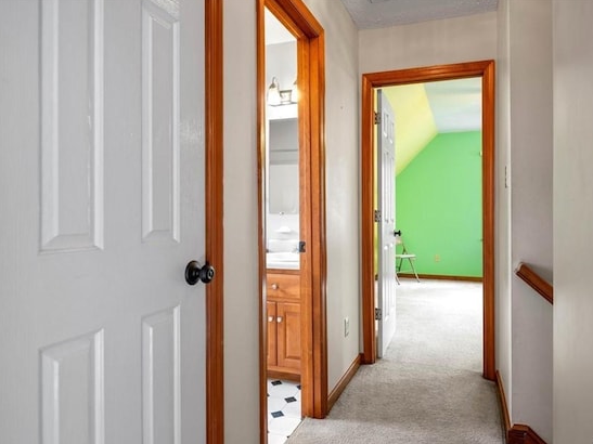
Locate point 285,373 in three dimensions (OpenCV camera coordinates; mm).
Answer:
(-71, 1008, 2864)

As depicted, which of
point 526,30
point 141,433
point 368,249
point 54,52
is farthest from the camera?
point 368,249

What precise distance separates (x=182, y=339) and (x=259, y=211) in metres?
0.62

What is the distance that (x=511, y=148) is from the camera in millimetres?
2072

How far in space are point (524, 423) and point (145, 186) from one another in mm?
2060

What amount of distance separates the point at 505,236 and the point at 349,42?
5.46 feet

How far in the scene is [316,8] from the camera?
2.33 m

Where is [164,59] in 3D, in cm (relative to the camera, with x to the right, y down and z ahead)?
(-34, -42, 113)

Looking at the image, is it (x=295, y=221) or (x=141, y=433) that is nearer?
(x=141, y=433)

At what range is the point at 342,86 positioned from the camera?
9.20 ft

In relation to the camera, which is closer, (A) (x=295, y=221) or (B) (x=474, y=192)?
(A) (x=295, y=221)

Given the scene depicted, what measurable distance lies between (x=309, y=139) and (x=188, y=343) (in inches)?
57.5

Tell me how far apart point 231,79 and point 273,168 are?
1.92 m

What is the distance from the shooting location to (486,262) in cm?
292

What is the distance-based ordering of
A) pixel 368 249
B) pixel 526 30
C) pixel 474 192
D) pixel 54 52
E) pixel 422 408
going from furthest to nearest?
pixel 474 192 → pixel 368 249 → pixel 422 408 → pixel 526 30 → pixel 54 52

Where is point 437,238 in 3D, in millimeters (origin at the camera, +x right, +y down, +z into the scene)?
(2552, 304, 7678)

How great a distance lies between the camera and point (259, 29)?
165 centimetres

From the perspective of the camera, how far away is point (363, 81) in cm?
318

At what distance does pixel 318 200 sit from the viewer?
2367 millimetres

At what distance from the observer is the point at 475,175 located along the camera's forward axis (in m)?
7.40

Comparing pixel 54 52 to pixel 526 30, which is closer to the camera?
pixel 54 52

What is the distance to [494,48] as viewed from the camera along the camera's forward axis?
2865 mm

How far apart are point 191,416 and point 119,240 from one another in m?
0.57
